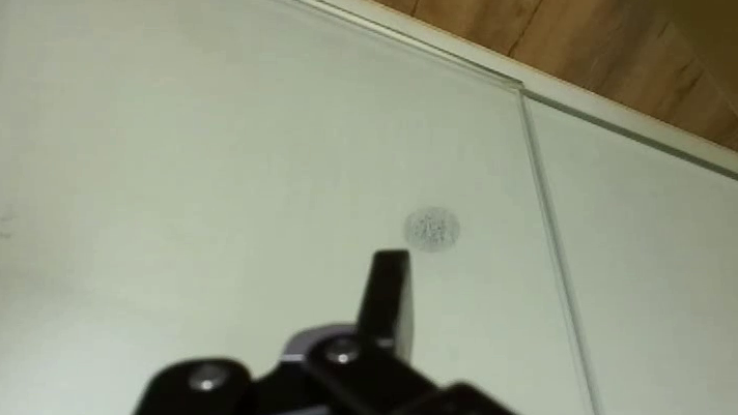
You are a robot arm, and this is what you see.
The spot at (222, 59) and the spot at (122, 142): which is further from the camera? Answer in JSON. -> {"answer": "spot at (222, 59)"}
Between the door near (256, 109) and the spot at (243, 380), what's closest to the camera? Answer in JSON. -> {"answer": "spot at (243, 380)"}
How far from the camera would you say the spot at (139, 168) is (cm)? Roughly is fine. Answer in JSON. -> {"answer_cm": 80}
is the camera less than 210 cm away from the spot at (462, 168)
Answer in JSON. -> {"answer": true}
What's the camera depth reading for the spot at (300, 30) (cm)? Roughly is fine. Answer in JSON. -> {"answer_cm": 115}
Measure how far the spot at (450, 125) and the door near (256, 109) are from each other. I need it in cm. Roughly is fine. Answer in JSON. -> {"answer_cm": 29}
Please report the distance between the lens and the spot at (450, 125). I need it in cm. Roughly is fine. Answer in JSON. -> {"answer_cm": 110}
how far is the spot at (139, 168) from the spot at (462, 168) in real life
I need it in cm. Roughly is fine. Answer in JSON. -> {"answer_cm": 42}
